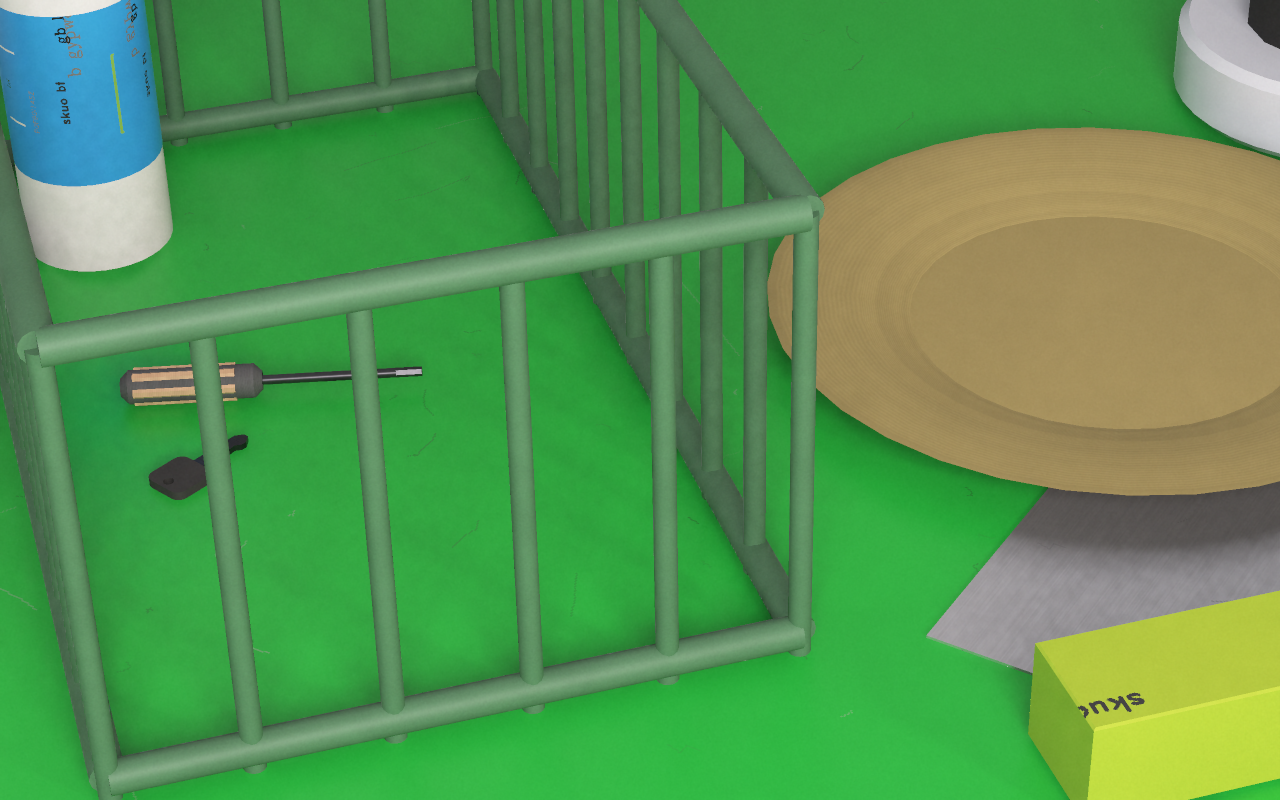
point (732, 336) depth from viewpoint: 111.9 cm
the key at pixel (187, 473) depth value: 104.4 cm
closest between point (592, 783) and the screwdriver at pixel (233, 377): Point (592, 783)
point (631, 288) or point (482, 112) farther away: Point (482, 112)
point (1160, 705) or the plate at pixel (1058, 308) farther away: The plate at pixel (1058, 308)
